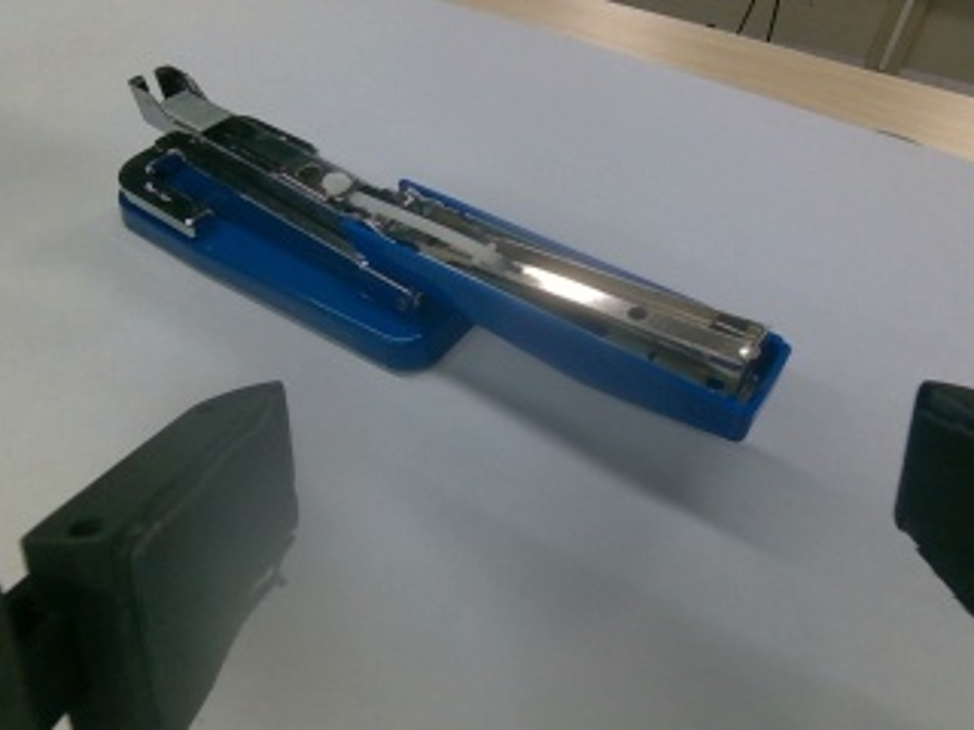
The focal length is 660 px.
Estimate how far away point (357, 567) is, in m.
0.144
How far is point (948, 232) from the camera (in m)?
0.222
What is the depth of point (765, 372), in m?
0.140
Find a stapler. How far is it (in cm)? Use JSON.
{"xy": [451, 281], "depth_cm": 16.2}
